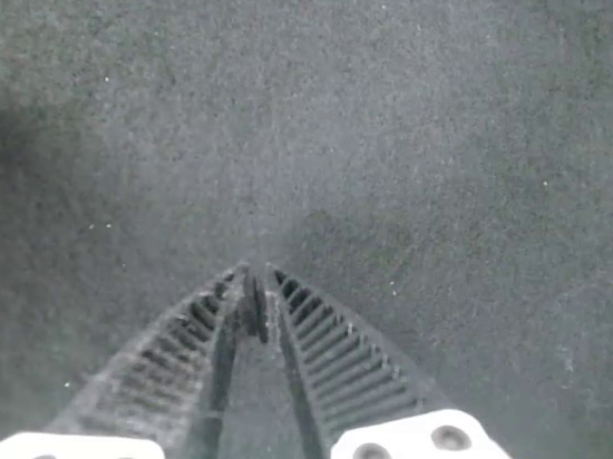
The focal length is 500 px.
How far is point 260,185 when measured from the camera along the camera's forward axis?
0.15m

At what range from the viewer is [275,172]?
150 mm

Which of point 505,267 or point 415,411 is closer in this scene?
point 415,411

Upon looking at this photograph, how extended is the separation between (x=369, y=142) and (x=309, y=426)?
3.44 inches

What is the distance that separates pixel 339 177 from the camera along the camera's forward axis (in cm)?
15.2

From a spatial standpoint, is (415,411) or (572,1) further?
(572,1)

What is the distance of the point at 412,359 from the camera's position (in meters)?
0.15

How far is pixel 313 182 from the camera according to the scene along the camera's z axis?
0.15 metres

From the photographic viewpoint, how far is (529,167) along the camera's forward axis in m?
0.16

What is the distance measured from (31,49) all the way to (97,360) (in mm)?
92

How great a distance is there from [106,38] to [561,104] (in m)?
0.14

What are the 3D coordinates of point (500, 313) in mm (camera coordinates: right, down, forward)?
(59, 25, 157)

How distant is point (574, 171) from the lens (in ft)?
0.52

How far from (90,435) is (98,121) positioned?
0.313ft

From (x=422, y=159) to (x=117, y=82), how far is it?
0.09 metres

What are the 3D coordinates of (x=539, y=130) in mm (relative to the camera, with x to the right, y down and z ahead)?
(72, -30, 157)

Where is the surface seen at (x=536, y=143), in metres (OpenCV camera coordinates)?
(0.071, -0.027, 0.157)

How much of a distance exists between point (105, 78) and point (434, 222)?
107mm

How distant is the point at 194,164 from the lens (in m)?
0.15

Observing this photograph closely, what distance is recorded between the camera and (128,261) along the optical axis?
147 millimetres
